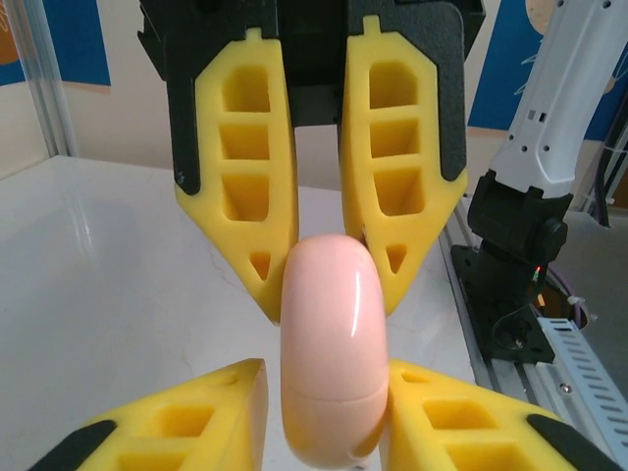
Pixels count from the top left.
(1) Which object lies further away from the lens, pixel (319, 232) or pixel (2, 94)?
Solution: Pixel (2, 94).
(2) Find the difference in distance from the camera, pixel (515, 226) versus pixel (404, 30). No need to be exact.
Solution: 288 millimetres.
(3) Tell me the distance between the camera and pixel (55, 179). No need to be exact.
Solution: 644 millimetres.
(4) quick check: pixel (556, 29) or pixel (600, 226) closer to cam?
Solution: Pixel (556, 29).
